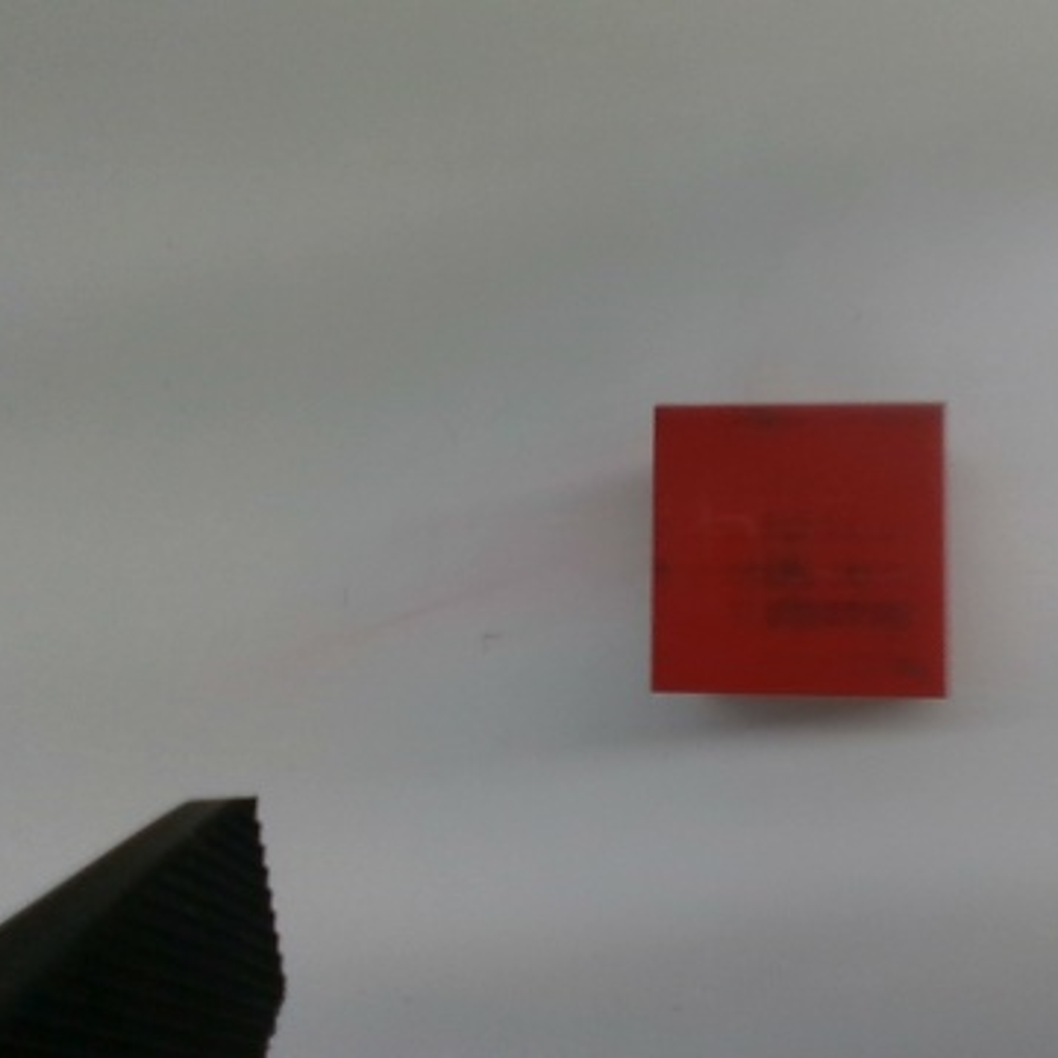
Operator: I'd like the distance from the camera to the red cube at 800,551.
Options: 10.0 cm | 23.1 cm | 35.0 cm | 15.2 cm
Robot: 23.1 cm
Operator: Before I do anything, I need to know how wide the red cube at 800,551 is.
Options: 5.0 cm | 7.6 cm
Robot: 5.0 cm
